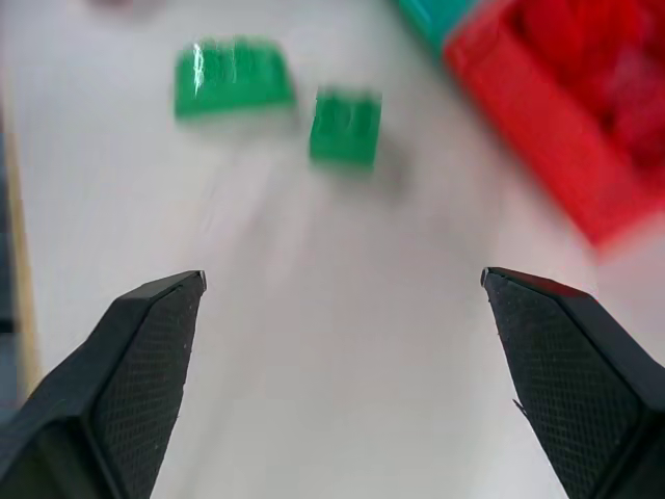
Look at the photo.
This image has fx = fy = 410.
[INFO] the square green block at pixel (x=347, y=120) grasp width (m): 0.030
